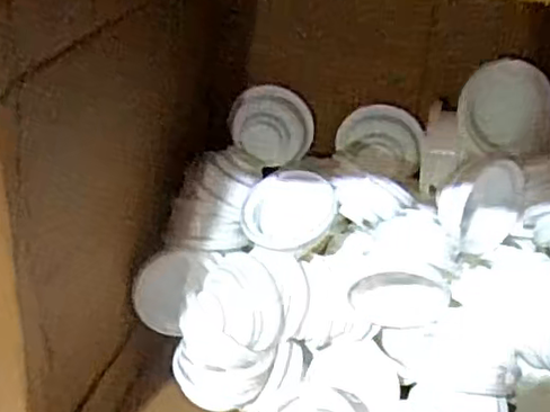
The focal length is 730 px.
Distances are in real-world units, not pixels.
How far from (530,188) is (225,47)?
0.948 ft

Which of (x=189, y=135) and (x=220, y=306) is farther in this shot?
(x=189, y=135)

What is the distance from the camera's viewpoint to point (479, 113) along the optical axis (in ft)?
1.940

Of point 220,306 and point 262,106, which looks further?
point 262,106

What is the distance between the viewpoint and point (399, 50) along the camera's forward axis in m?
0.640

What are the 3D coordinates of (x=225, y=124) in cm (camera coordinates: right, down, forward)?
(-4.6, -7.6, 68.1)

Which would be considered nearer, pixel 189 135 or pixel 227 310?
pixel 227 310

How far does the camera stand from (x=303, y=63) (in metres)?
0.667

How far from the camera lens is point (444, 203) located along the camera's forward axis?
22.83 inches

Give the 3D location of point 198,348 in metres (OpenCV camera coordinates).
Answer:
(-0.063, 0.118, 0.602)

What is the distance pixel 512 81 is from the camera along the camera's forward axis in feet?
1.902

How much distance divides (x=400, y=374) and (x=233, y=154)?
248 millimetres

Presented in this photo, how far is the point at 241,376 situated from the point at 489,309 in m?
0.207

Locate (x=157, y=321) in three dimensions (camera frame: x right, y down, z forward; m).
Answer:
(-0.104, 0.102, 0.640)

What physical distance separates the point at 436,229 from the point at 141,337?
279 millimetres

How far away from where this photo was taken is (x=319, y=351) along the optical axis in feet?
2.172

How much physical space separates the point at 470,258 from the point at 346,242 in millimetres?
109

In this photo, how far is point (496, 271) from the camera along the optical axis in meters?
0.600

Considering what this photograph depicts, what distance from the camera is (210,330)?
1.949 ft

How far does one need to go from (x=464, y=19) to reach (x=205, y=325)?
13.40 inches

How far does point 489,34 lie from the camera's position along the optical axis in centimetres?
63.9
